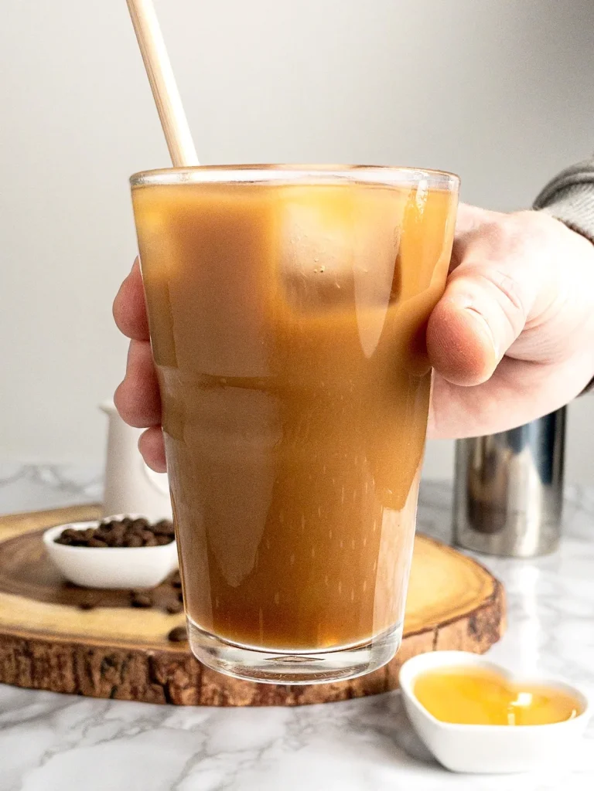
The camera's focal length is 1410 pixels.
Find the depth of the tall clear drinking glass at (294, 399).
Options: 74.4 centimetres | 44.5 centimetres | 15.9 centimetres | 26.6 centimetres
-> 44.5 centimetres
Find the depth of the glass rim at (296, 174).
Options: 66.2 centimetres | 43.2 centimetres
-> 43.2 centimetres
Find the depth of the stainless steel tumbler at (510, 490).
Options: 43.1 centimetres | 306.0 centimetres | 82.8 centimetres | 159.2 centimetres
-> 82.8 centimetres
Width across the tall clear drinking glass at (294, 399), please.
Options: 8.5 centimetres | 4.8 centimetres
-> 8.5 centimetres
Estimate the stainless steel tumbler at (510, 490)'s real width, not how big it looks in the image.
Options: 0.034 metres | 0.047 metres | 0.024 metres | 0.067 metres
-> 0.067 metres
